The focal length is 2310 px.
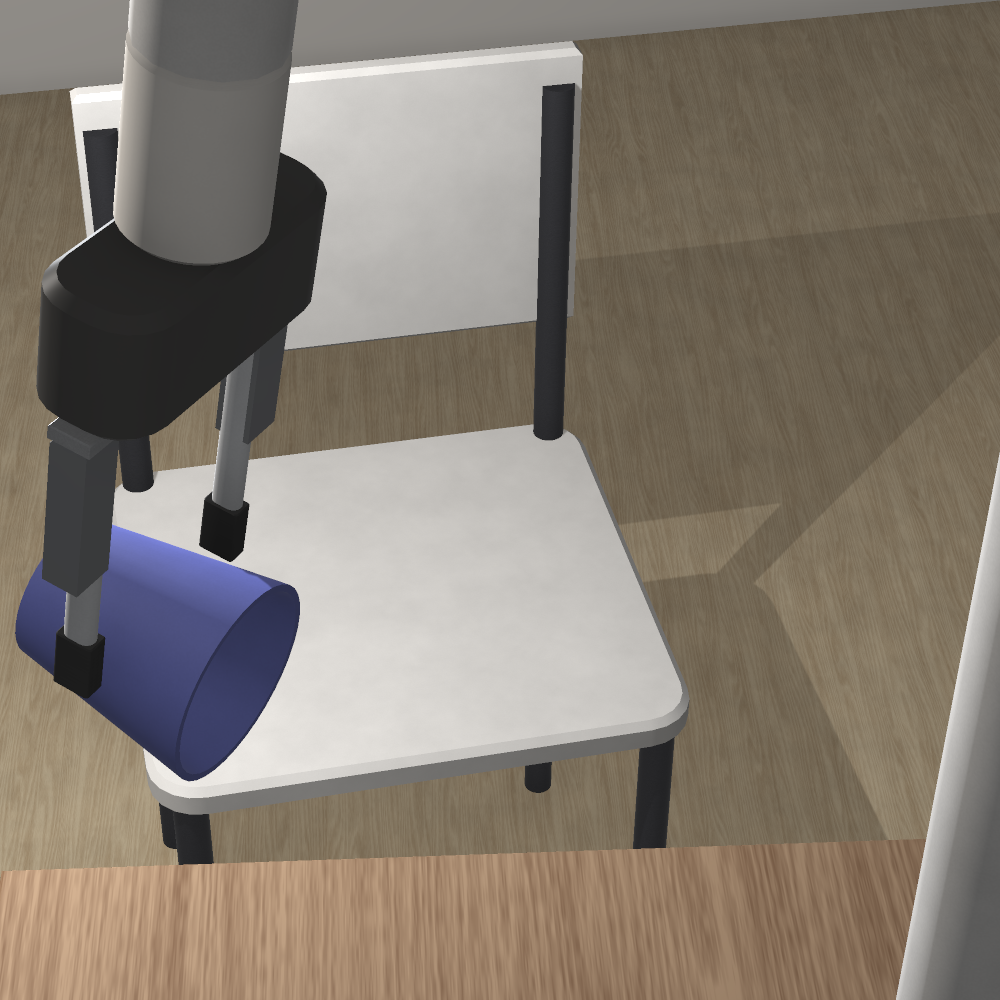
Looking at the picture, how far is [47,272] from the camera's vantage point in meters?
0.725

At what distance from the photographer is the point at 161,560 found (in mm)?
857

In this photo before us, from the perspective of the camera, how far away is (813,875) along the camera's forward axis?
1160 millimetres

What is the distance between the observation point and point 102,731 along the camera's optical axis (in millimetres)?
2485

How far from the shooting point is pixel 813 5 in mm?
3832

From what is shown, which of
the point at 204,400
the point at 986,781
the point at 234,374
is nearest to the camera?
the point at 986,781

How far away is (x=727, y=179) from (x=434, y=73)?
158.7 cm

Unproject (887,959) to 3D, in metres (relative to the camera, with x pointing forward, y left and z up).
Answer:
(1.118, -0.188, -0.223)

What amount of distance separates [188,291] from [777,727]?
72.68 inches

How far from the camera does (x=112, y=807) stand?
7.860ft

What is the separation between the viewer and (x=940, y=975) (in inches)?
29.18

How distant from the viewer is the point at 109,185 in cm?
187.3

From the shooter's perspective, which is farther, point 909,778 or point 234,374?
point 909,778

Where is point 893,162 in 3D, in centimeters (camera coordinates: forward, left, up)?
(346.9, -59.2, 50.8)

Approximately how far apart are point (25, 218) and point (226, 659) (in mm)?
2523

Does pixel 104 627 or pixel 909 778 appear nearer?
pixel 104 627

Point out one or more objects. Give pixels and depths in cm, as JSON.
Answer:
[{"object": "cup", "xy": [174, 647], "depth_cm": 83.2}]

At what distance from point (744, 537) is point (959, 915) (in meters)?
2.045
